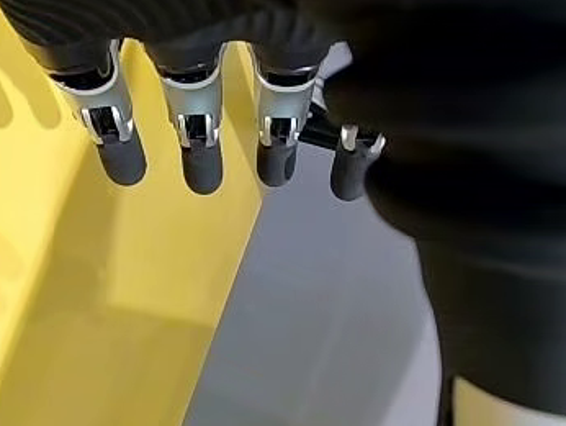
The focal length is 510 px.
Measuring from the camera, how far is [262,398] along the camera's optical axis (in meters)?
0.643

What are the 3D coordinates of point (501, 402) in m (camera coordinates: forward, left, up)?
(0.061, -0.026, -0.022)

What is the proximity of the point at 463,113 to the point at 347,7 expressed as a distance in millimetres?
18

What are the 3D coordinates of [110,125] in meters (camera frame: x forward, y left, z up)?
(0.149, 0.050, 0.025)

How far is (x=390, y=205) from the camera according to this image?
6.4cm

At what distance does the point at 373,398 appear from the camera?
25.17 inches

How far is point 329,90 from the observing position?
7.0 centimetres

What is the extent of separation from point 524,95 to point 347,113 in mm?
21

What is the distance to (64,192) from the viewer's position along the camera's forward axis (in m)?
0.227

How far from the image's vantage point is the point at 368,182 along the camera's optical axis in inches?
2.68

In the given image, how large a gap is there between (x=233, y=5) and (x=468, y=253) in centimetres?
5.5

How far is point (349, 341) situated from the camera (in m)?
0.657

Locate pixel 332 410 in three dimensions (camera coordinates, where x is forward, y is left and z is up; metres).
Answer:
(0.637, -0.065, -0.252)

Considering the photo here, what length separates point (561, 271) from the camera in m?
0.052

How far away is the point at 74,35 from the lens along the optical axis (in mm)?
101
